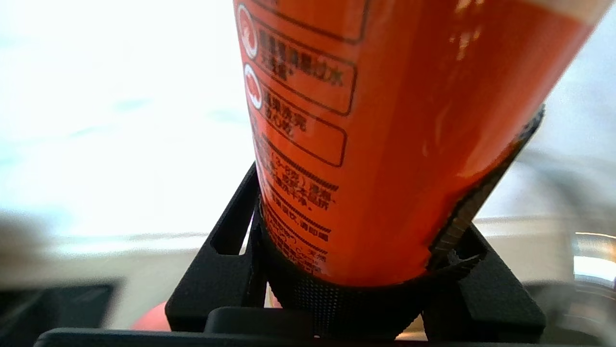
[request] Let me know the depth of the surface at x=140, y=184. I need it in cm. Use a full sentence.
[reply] The estimated depth of the surface at x=140, y=184 from the camera is 48.4cm.
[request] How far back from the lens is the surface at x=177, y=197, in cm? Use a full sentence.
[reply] From the viewpoint of this photo, the surface at x=177, y=197 is 51.3cm away.
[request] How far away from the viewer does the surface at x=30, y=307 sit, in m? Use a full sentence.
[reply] Seen from the camera, the surface at x=30, y=307 lies at a depth of 0.540m.
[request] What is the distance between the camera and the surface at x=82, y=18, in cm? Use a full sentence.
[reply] The estimated depth of the surface at x=82, y=18 from the camera is 30.2cm.
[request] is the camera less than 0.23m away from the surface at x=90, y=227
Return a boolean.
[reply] False
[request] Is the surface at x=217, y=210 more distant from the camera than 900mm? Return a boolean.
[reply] False
